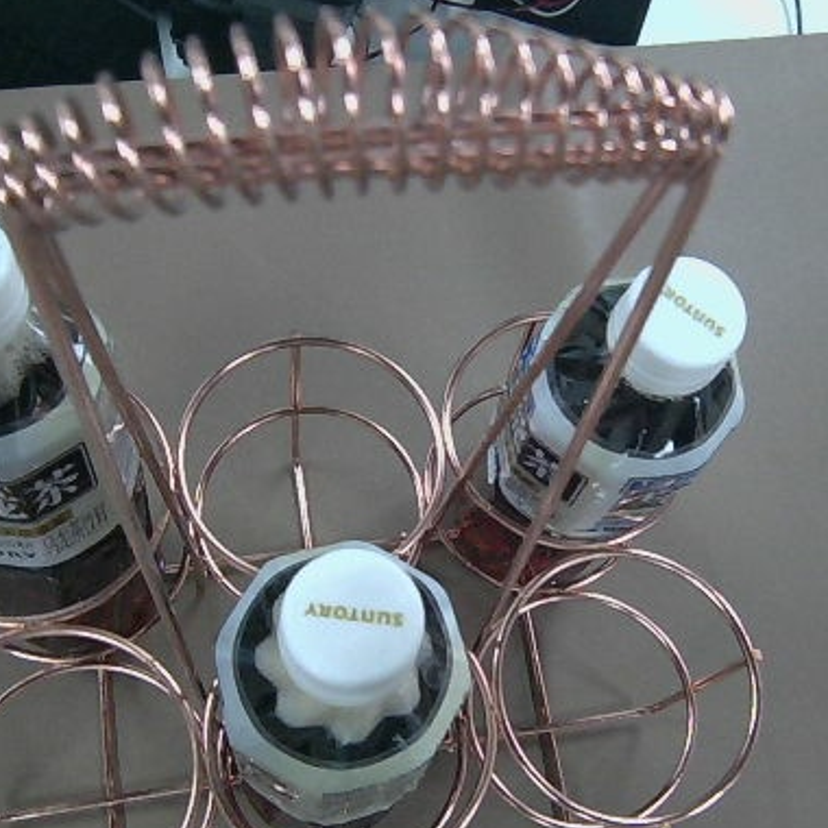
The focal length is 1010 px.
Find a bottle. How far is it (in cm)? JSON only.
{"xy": [341, 646], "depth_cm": 20.5}
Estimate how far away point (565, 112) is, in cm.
12.6
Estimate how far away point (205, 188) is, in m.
0.123
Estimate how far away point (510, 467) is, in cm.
31.8
